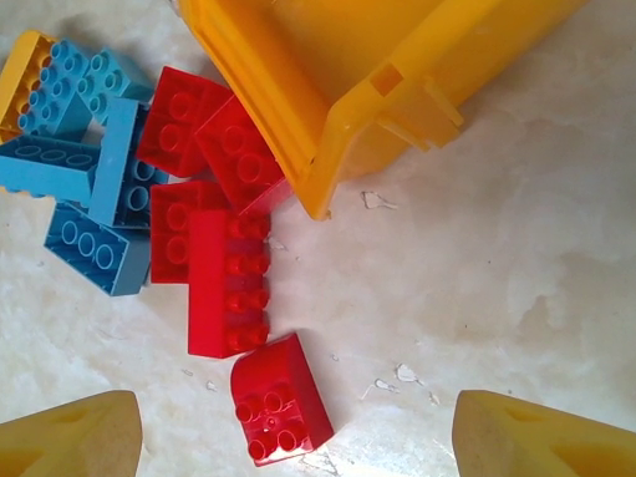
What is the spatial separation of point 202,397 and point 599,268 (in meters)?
0.187

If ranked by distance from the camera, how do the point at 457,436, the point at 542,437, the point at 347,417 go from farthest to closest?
the point at 347,417, the point at 457,436, the point at 542,437

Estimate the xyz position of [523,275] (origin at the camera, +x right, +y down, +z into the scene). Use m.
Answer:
(0.075, 0.014, 0.183)

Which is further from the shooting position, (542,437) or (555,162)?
(555,162)

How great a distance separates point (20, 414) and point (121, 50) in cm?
24.5

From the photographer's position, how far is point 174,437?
256mm

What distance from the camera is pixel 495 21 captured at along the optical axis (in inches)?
5.02

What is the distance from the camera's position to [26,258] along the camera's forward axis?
0.317 m

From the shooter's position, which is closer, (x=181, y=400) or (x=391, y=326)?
(x=391, y=326)

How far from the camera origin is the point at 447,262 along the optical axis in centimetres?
19.6

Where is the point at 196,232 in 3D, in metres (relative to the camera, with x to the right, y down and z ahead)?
(-0.054, -0.003, 0.213)

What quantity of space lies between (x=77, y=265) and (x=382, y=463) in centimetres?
18.5

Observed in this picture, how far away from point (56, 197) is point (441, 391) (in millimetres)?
214

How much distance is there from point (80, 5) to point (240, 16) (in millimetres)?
164

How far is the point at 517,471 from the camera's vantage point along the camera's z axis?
0.071m

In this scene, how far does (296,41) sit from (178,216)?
0.098 metres

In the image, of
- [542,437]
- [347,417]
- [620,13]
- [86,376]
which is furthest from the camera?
[86,376]

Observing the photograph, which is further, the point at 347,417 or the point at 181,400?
the point at 181,400

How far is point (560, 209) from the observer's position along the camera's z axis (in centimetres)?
17.8

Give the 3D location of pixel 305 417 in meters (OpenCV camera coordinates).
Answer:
(-0.005, 0.074, 0.203)

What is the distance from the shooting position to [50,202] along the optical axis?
307mm

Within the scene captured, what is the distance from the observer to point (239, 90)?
0.654 ft

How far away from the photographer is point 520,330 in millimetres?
183
